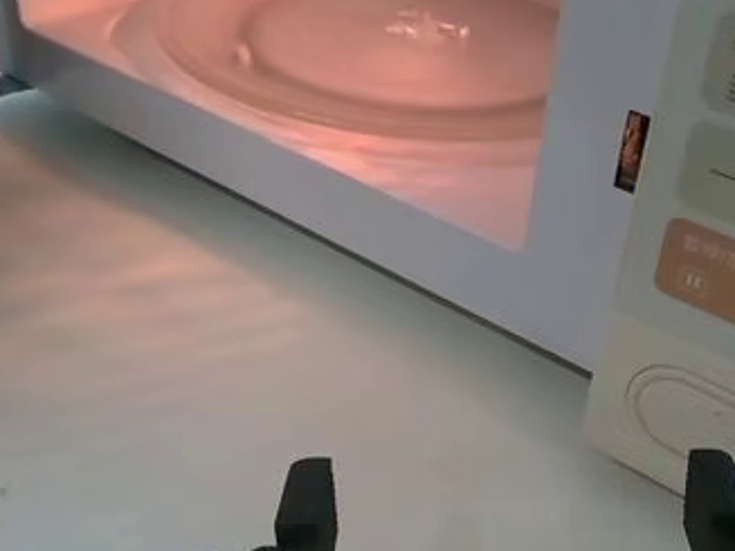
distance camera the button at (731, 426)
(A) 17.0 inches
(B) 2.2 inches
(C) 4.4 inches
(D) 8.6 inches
(D) 8.6 inches
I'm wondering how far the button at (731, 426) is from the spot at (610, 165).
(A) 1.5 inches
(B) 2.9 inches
(B) 2.9 inches
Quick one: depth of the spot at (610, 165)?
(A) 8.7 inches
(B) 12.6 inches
(A) 8.7 inches
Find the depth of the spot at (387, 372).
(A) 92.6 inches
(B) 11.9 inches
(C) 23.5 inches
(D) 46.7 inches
(B) 11.9 inches
